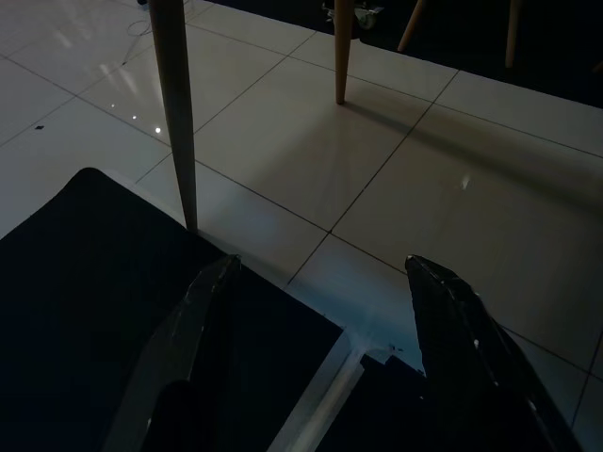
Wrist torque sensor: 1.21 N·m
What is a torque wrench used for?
It is used to tighten bolts or nuts to a specific torque.
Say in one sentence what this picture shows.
It shows a dim view of a glossy tiled floor with slim furniture legs standing on it, dark flat surfaces in the foreground, and your two dark gripper fingers at the bottom.
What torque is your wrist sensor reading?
The wrist torque sensor reads 1.21 N·m.
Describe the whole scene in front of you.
The room is dimly lit, with pale, shiny floor tiles separated by dark grout lines. Slim, tapered furniture legs stand on the tiles toward the top, where the background is very dark. Dark flat surfaces with a pale strip between them fill much of the lower part, and your black gripper fingers reach in from the bottom.
The tabletop leg located at (x=177, y=104) and point (x=381, y=239): distance, in centimeters? Use a full sentence.
The distance of the tabletop leg located at (x=177, y=104) from point (x=381, y=239) is about 55.0 centimeters.
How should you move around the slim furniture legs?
Go slowly and steer clear of them, so you don't bump or shift the furniture they support.
